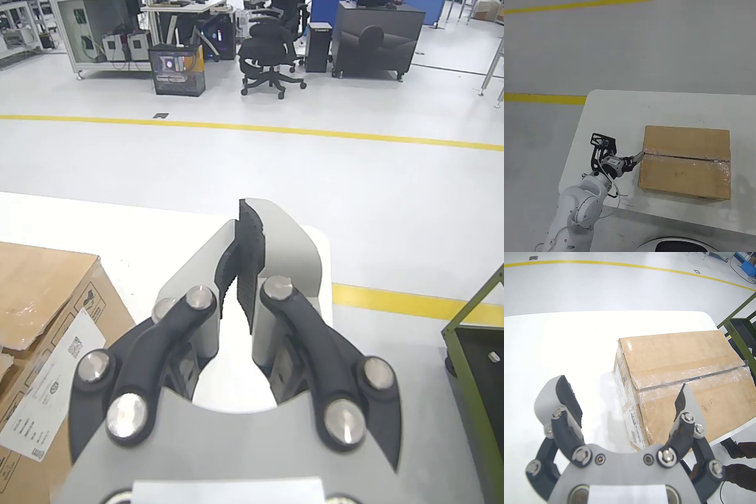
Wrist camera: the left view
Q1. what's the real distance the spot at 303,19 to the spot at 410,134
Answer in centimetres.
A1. Around 181.6 centimetres

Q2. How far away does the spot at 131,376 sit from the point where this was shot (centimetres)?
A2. Around 6.6 centimetres

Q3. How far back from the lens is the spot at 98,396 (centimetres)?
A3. Around 6.6 centimetres

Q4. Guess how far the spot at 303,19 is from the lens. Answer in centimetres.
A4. Around 277.5 centimetres

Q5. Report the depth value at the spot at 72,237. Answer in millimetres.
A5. Around 568 millimetres

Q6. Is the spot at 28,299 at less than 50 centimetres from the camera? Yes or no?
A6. Yes

